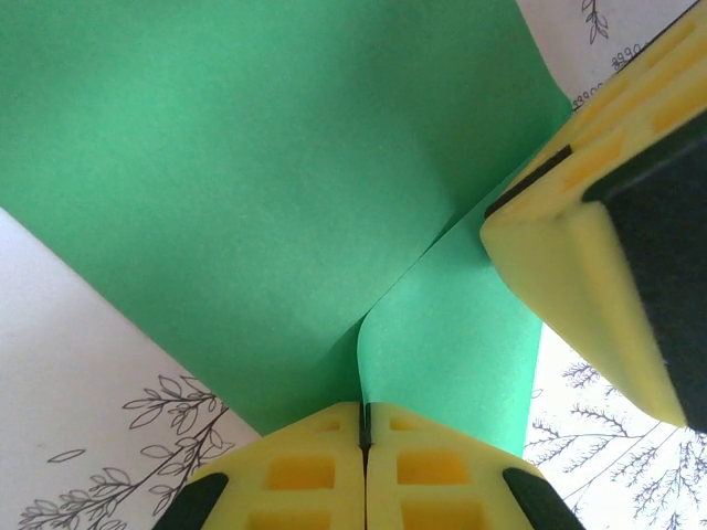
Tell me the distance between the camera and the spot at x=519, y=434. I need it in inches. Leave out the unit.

4.4

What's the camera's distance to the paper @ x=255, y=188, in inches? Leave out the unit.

3.1

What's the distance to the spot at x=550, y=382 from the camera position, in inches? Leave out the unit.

4.4

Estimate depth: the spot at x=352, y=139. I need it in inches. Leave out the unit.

3.3

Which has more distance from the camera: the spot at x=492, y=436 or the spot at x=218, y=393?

spot at x=492, y=436

